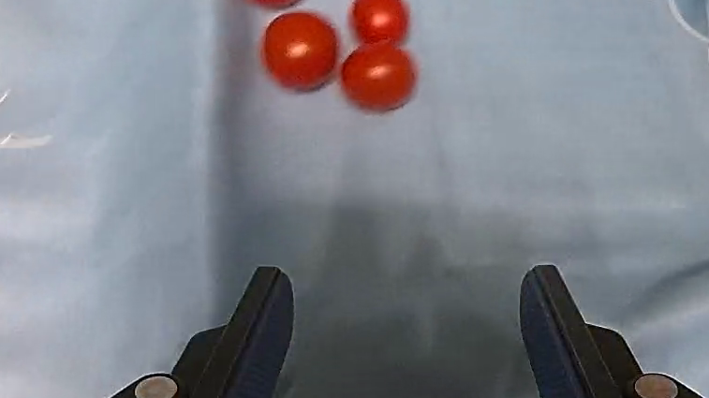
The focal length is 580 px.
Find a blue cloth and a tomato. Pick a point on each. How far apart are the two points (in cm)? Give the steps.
Blue cloth: at (7, 154), depth ≈ 18.1 cm
Tomato: at (299, 49), depth ≈ 21.4 cm
Offset across the image ≈ 11.9 cm
Depth offset = 21.4 - 18.1 = 3.3 cm
Distance = √(offset across the image² + depth offset²) = √(11.9² + 3.3²) = 12.3 cm
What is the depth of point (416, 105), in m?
0.234
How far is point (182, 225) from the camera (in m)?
0.160
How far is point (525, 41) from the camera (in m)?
0.271
